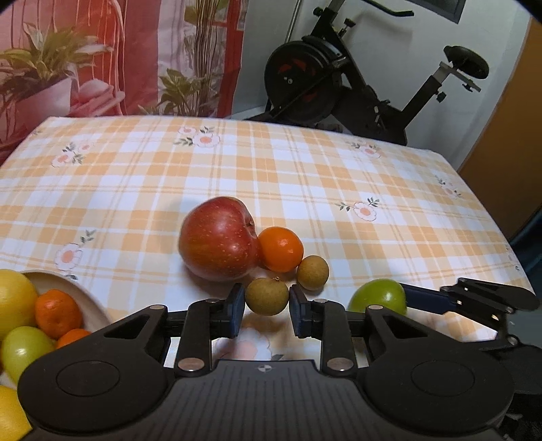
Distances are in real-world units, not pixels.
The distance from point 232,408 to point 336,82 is 127.3 centimetres.
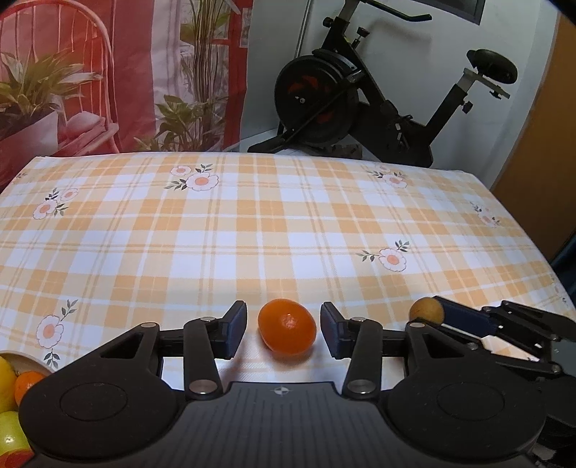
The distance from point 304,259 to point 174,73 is 62.5 centimetres.
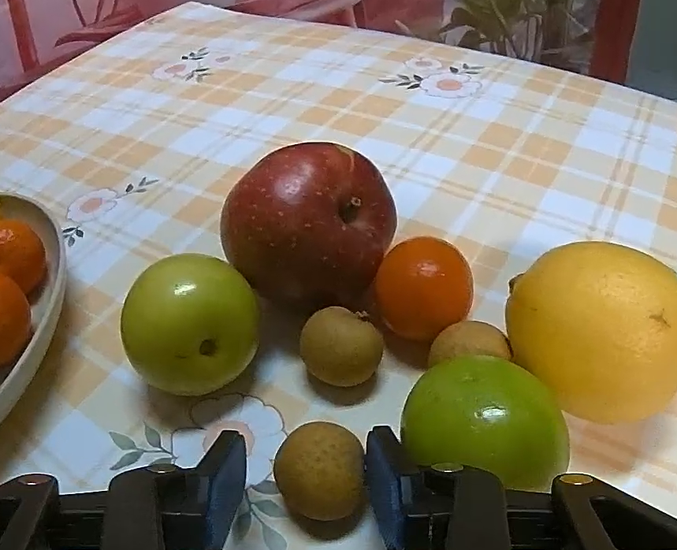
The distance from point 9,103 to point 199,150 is 24.8 centimetres.
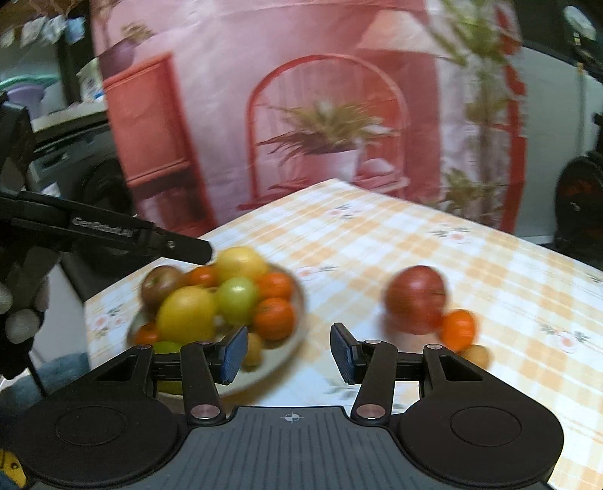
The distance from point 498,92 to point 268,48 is 67.5 centimetres.
